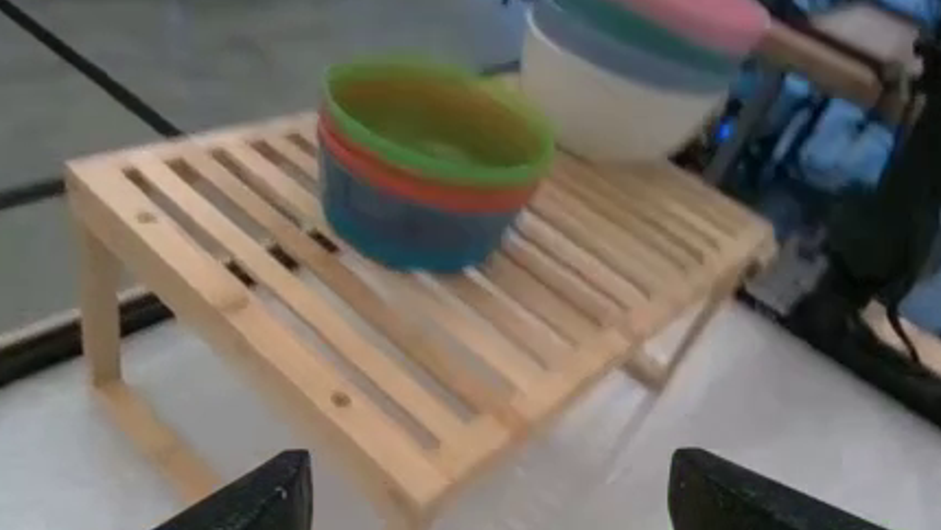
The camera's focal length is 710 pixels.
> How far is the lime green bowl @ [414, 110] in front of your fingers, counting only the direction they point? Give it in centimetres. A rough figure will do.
Still 32 cm.
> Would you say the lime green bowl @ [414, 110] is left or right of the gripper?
Left, I think.
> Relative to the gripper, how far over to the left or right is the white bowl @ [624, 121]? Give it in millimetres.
Close to 118 mm right.
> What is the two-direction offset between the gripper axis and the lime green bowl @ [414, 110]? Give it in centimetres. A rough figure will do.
Go 2 cm left and 5 cm up.
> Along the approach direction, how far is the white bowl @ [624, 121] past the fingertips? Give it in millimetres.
Approximately 400 mm.
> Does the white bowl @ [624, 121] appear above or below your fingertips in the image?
The white bowl @ [624, 121] appears above the fingertips in the image.
